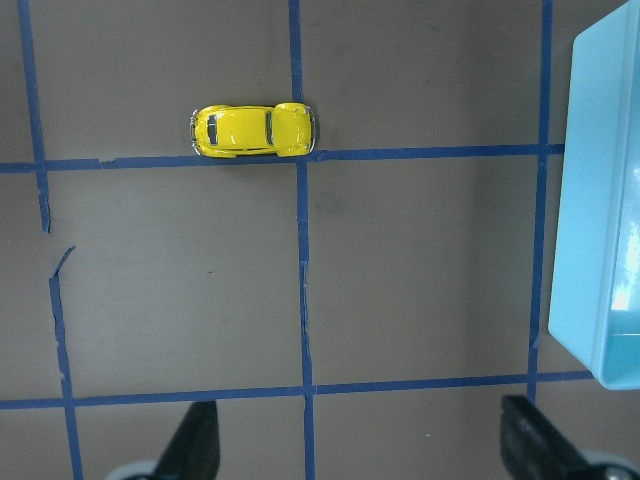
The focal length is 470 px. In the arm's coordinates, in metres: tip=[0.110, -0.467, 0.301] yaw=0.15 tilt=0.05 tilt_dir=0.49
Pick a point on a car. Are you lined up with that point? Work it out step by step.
Car: at (225, 132)
Going straight down, the gripper lands at: (320, 269)
Offset right in the image ≈ -0.083 m
Offset up in the image ≈ 0.129 m
Image right, in the arm's axes = (cos(yaw), sin(yaw)) = (cos(0.15), sin(0.15)) = (0.989, 0.149)
Image up, in the arm's axes = (-sin(yaw), cos(yaw)) = (-0.149, 0.989)
Move = offset right * image right + offset up * image up = -0.083 * (0.989, 0.149) + 0.129 * (-0.149, 0.989) = (-0.101, 0.115) m
Target = tip + move = (0.110, -0.467) + (-0.101, 0.115) = (0.009, -0.352) m
Length of the move = sqrt((-0.101)^2 + 0.115^2) = 0.153 m
Lined up (within 0.02 m)? 0.153 >= 0.02, so no
